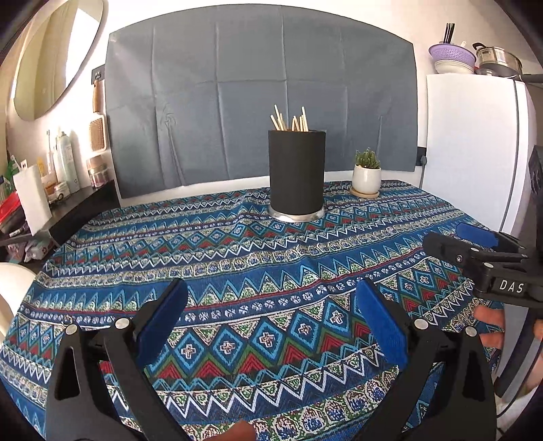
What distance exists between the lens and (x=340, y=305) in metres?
0.205

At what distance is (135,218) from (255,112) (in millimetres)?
443

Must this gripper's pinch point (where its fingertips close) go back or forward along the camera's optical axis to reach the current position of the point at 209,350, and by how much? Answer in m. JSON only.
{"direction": "forward", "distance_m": 0.029}

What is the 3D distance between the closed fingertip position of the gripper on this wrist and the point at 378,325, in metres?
0.074

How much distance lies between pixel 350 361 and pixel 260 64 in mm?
699

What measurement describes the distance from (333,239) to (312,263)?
77mm

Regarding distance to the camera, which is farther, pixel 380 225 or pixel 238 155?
pixel 238 155

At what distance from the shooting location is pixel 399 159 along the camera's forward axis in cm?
73.0

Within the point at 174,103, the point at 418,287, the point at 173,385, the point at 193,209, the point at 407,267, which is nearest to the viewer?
the point at 173,385

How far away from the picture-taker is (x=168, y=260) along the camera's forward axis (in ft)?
0.942

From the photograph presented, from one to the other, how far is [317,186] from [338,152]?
1.228ft

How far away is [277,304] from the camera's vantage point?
0.213 m

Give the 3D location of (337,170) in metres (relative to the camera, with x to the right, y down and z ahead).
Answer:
(0.236, -0.183, 0.701)

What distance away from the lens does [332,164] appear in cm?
68.7

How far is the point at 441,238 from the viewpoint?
0.119 meters

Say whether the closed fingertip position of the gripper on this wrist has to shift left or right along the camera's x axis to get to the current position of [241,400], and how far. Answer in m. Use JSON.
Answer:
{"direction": "left", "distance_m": 0.022}

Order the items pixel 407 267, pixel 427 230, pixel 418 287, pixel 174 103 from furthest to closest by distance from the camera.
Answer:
1. pixel 174 103
2. pixel 427 230
3. pixel 407 267
4. pixel 418 287

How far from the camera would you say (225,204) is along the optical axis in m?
0.478

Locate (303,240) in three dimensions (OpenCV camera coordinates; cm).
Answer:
(5.3, 2.9, 32.7)

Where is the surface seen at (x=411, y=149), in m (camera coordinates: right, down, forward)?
(0.611, -0.315, 0.718)

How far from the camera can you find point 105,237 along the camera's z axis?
34.6cm

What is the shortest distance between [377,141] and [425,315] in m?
0.694

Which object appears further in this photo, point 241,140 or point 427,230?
point 241,140

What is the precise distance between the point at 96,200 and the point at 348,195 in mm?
713

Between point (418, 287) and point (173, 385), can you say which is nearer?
point (173, 385)

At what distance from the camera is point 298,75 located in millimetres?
532

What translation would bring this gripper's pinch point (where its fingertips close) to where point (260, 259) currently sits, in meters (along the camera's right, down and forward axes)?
(-0.014, 0.017, 0.151)
